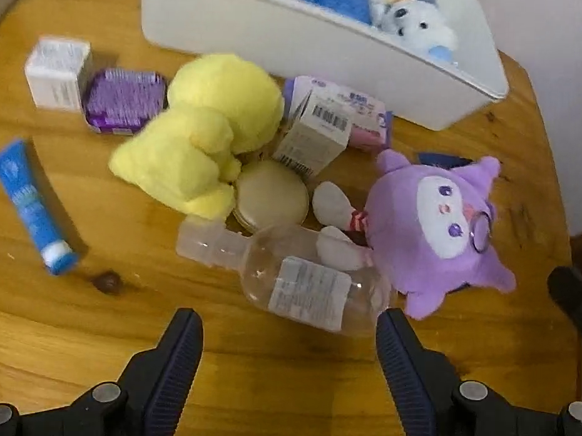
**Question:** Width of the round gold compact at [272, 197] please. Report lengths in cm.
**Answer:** 4 cm

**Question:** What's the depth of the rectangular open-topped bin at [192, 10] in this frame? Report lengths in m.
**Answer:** 0.22 m

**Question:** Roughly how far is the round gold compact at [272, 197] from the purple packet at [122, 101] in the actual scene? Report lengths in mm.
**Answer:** 114 mm

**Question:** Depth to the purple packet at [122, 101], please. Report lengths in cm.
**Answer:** 22 cm

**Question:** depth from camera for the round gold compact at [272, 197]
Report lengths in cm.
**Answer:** 23 cm

